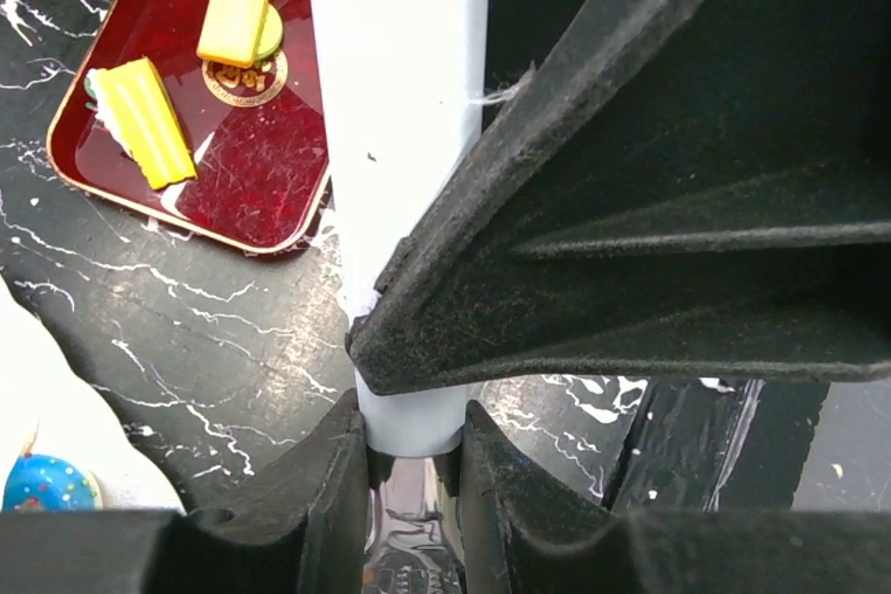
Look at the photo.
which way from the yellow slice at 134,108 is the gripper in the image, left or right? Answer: right
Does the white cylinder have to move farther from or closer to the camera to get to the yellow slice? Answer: farther
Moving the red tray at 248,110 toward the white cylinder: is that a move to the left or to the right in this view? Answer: right
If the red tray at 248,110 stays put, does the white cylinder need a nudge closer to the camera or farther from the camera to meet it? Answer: farther
